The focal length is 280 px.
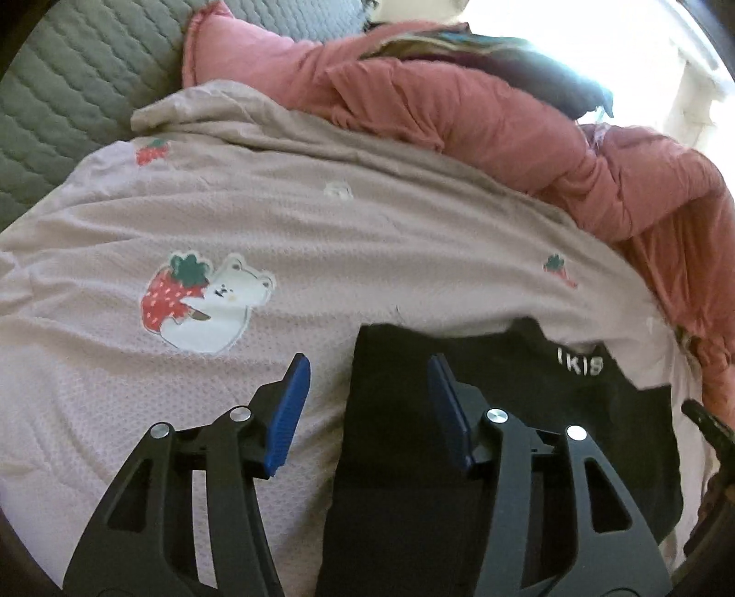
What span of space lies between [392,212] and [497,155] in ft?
0.680

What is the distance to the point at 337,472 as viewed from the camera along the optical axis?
0.399ft

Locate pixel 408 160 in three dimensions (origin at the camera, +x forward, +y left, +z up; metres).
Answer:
(0.359, -0.058, 0.183)

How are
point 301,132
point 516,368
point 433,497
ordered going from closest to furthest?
1. point 433,497
2. point 516,368
3. point 301,132

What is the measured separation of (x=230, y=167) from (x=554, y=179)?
0.483 meters

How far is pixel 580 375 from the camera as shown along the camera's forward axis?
8.20 inches

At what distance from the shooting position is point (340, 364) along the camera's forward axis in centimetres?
17.2

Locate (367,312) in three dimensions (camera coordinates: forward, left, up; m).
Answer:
(0.203, -0.001, -0.014)

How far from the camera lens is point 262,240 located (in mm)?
215

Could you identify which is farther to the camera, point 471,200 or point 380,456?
point 471,200

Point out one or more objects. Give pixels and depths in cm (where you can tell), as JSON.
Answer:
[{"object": "bunched coral-pink quilt", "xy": [483, 106], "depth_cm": 32.2}, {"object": "pale pink blanket", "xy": [321, 239], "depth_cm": 23.9}, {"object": "grey quilted cover", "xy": [69, 106]}, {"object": "small black garment", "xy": [519, 404], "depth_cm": 17.0}]

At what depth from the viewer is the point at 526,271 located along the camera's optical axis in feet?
0.938

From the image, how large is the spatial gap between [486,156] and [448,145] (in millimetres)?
59

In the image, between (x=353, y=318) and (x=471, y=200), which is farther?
(x=471, y=200)

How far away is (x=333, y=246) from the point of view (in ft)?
0.744

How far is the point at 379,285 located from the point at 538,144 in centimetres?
35.9

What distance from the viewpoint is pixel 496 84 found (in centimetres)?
34.0

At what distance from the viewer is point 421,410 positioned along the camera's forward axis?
141mm
